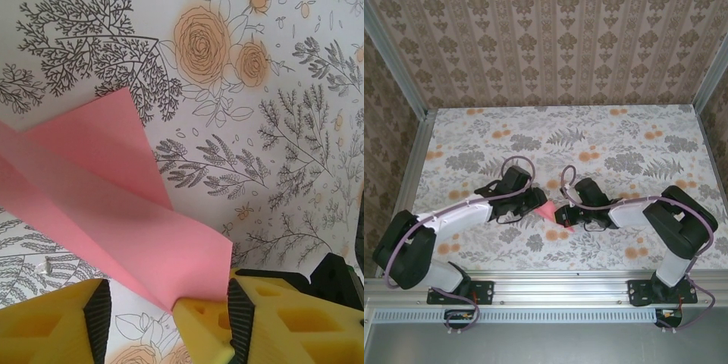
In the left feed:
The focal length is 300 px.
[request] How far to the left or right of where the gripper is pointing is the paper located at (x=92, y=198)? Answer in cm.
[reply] Left: 3.5 cm.
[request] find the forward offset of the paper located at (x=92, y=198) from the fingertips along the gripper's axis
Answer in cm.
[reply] 5.2 cm.
